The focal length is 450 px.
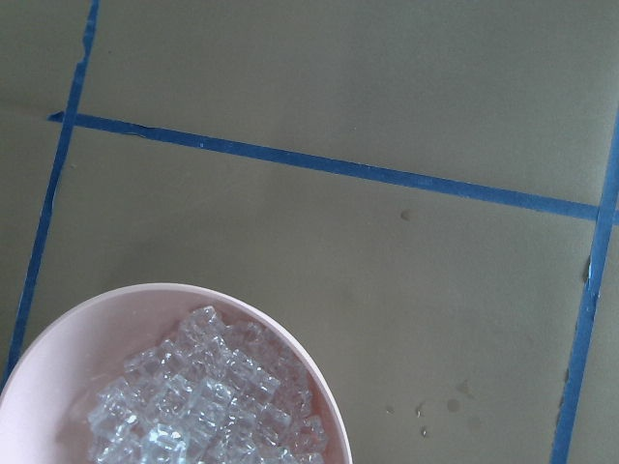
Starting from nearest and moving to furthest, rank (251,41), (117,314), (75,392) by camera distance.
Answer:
(117,314), (75,392), (251,41)

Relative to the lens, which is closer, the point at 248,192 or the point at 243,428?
the point at 243,428

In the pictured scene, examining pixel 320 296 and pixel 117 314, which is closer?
pixel 117 314

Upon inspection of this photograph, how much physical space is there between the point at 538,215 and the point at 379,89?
14.2cm

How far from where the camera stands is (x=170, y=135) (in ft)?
1.132

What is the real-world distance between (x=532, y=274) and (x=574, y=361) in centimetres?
6.3

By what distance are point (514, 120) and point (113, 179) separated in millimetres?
301

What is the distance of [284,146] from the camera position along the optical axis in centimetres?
33.3

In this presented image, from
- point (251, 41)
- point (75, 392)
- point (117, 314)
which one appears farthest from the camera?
point (251, 41)

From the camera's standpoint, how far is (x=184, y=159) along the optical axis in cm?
34.3

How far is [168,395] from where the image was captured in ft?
0.933

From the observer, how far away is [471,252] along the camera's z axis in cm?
31.1

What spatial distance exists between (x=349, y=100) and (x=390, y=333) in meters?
0.171

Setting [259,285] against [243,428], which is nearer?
[243,428]

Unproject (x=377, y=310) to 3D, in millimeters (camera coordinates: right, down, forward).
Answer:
(47, 57, 317)

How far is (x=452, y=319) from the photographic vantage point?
12.19 inches

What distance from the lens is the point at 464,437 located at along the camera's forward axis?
0.304m

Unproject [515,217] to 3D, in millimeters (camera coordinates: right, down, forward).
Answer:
(141, -9, 308)

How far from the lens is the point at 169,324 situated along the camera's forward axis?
298 mm

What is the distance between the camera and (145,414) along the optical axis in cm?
28.5

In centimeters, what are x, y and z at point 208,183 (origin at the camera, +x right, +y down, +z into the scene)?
(-7.8, -3.6, 33.9)

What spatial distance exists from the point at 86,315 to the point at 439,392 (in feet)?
0.759

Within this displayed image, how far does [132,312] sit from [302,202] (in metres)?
0.137
